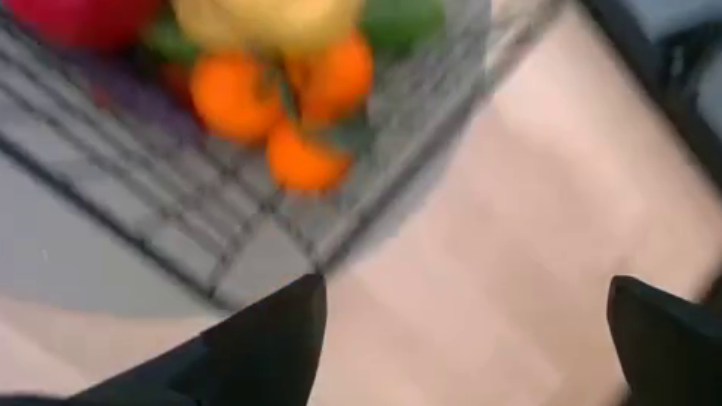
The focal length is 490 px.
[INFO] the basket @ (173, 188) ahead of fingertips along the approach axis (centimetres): 16.7
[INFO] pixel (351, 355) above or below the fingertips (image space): below
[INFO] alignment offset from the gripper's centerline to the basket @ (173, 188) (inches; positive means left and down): [6.0, 0.9]
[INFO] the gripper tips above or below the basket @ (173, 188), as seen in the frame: below
